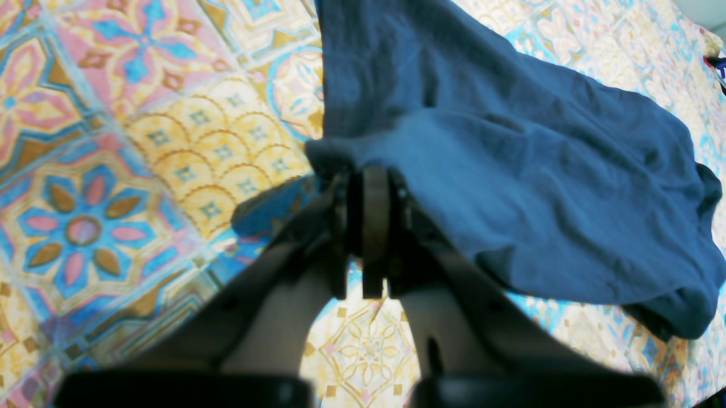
<question>Give me the depth of the point at <207, 25>. Reply in plain English.</question>
<answer>22.5cm, roughly.</answer>
<question>Give me the depth of the point at <48, 367>. Reply in plain English.</question>
<answer>15.8cm, roughly.</answer>
<question>Give me the depth of the point at <301, 165>. Reply in plain English.</question>
<answer>23.4cm, roughly.</answer>
<question>Give me the depth of the point at <385, 53>. Reply in plain English.</question>
<answer>25.8cm, roughly.</answer>
<question>Give me the depth of the point at <362, 327>. Reply in plain English.</question>
<answer>22.8cm, roughly.</answer>
<question>Give me the depth of the point at <209, 83>. Reply in plain English.</question>
<answer>21.7cm, roughly.</answer>
<question>Calculate the distance from the point at <209, 83> to the point at <385, 53>. Reply in plain English.</question>
<answer>Approximately 14.0cm.</answer>
